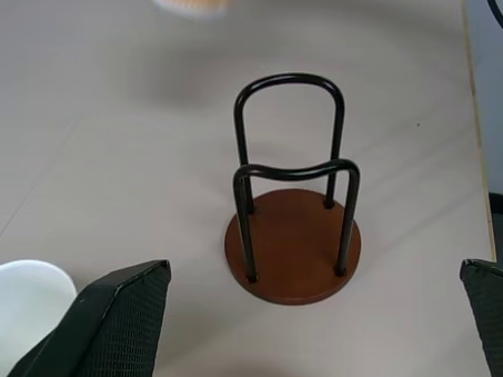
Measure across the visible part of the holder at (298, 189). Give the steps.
Actual size ≈ 6.8 cm
Opposite edges: (233, 189), (358, 189)
Apparent size = 358 − 233 = 125 px
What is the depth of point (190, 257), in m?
0.34
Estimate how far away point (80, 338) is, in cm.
6.5
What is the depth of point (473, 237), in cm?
33.6
